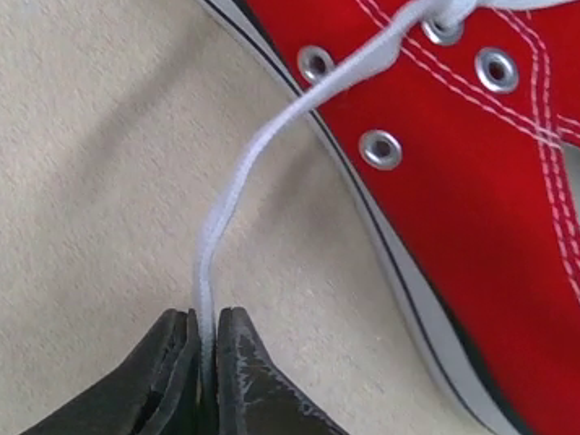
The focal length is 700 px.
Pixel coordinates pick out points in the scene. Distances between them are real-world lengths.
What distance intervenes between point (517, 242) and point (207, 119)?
0.076 m

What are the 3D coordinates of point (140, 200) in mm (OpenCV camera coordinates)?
(-35, -4, 161)

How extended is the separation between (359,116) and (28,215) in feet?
0.248

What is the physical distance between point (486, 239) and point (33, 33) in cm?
10.7

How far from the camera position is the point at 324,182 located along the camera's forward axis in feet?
0.586

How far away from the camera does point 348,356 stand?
180 mm

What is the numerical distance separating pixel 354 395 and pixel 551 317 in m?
0.059

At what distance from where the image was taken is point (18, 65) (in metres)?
0.152

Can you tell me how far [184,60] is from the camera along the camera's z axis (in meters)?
0.166

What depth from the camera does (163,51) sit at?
0.539 feet

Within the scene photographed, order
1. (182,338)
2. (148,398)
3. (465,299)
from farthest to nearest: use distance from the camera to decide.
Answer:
1. (465,299)
2. (182,338)
3. (148,398)

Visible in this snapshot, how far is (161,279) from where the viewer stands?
6.41 inches

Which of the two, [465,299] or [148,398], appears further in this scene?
[465,299]

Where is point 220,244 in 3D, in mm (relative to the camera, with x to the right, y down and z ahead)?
(-17, 6, 168)

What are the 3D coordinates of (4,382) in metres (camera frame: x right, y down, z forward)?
(-0.063, 0.036, 0.149)

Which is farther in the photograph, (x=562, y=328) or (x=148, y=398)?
(x=562, y=328)

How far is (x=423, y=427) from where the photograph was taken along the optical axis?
0.614ft

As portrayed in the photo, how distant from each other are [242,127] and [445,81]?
5.5 cm

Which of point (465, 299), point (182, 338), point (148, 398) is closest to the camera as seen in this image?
point (148, 398)

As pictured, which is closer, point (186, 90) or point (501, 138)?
point (501, 138)

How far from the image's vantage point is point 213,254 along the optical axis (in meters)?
0.167

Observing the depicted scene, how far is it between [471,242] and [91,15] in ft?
0.323

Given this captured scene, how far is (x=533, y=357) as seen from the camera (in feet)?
0.480
